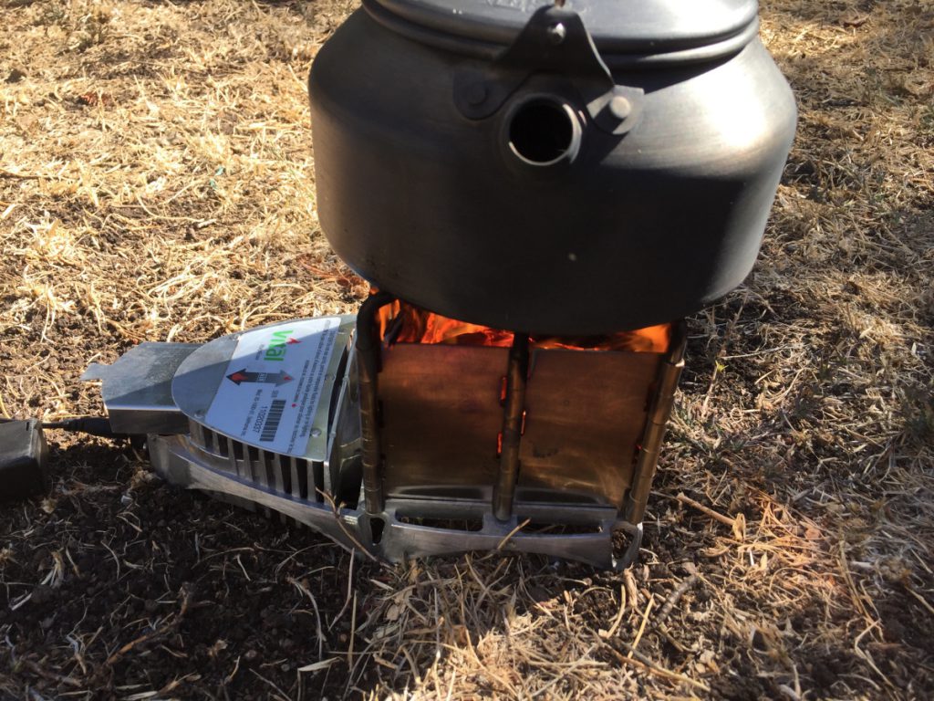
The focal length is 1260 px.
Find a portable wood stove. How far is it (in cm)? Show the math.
Pixel: (410, 429)
Endpoints: (107, 405), (658, 453)
Size in pixels = √((658 - 107)² + (453 - 405)²) = 553 px
Actual size ≈ 24.0 cm
Depth = focal length · actual size / size in pixels = 1260 · 24.0 / 553 = 54.7 cm
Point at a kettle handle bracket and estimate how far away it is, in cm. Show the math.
Pixel: (551, 55)
Endpoints: (460, 68), (643, 90)
Size in pixels = √((643 - 460)² + (90 - 68)²) = 184 px
Actual size ≈ 6.1 cm
Depth = focal length · actual size / size in pixels = 1260 · 6.1 / 184 = 41.8 cm
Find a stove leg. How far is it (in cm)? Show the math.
Pixel: (370, 399)
Endpoints: (370, 298), (372, 513)
Size in pixels = √((372 - 370)² + (513 - 298)²) = 215 px
Actual size ≈ 8.6 cm
Depth = focal length · actual size / size in pixels = 1260 · 8.6 / 215 = 50.4 cm
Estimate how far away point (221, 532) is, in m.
0.571
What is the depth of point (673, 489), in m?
0.600
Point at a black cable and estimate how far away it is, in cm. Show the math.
Pixel: (87, 426)
Endpoints: (43, 423), (129, 434)
Size in pixels = √((129 - 43)² + (434 - 423)²) = 87 px
Actual size ≈ 4.1 cm
Depth = focal length · actual size / size in pixels = 1260 · 4.1 / 87 = 59.4 cm
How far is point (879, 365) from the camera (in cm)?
67.3
